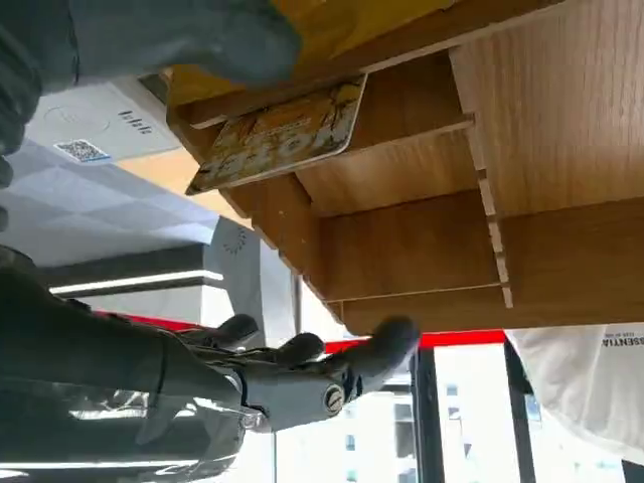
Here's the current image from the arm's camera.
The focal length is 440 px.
<question>How far does the camera sit from the point at (621, 394)? Round it. Reply in plain English.</question>
<answer>The depth is 81 cm.</answer>
<question>Give an estimate of the distance between the point at (621, 394) and the point at (113, 193). Round it. Reply in plain English.</question>
<answer>Somewhere around 226 cm.</answer>
<question>Say the depth of the point at (113, 193). Round it. Reply in plain English.</question>
<answer>The depth is 225 cm.</answer>
<question>I want to know how far the point at (366, 180) is from the camera. Round it. Reply in plain English.</question>
<answer>Estimated at 23 cm.</answer>
<question>Depth-wise, how much farther is the point at (455, 371) than the point at (525, 233)? Round it. Reply in plain English.</question>
<answer>About 305 cm.</answer>
<question>what is distance between the point at (525, 233) and the point at (455, 371)
Round it. Reply in plain English.</question>
<answer>I'd say 333 cm.</answer>
<question>How far is the point at (597, 175) from where the picture was taken? Round it. Reply in plain English.</question>
<answer>Estimated at 21 cm.</answer>
<question>Give the depth of the point at (535, 195) relative to the camera. Round it. Reply in plain English.</question>
<answer>Approximately 23 cm.</answer>
